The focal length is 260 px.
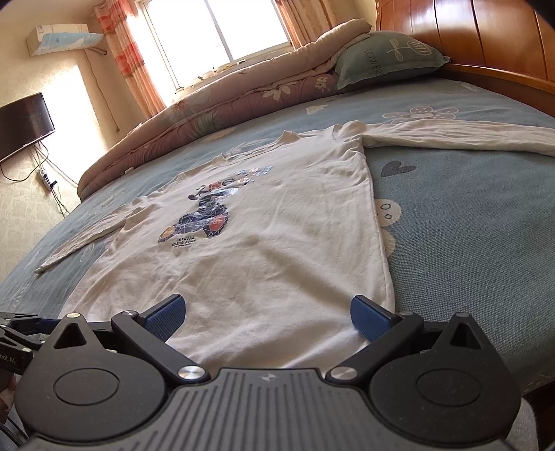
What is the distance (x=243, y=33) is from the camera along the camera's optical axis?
81.05 inches

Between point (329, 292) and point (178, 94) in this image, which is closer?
point (329, 292)

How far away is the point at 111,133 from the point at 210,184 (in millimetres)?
2718

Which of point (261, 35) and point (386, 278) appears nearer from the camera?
point (386, 278)

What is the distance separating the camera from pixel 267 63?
0.894 meters

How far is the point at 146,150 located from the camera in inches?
45.43

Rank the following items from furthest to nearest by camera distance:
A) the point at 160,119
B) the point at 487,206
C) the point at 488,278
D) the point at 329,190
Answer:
the point at 160,119, the point at 329,190, the point at 487,206, the point at 488,278

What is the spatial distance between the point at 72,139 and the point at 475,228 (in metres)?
2.749

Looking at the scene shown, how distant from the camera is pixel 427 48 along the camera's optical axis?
60.4 cm

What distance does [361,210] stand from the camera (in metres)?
0.218

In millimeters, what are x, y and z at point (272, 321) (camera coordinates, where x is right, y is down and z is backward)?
(2, 54, -163)

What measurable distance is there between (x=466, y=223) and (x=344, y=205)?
0.116 metres

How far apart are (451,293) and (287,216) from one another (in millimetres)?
175

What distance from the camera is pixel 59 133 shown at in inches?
63.62

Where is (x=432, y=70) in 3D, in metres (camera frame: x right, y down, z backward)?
(0.588, -0.605, -0.642)

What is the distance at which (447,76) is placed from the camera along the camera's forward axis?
0.615 metres

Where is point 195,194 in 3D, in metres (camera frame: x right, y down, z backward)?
(-0.127, -0.076, -0.426)

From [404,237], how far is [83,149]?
2.709 meters

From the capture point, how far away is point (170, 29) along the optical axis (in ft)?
6.653

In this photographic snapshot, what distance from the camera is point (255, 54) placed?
2.148 meters

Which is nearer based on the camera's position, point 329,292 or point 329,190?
point 329,292

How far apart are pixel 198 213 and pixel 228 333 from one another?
8.60 inches

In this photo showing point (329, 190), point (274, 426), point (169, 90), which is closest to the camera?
point (274, 426)
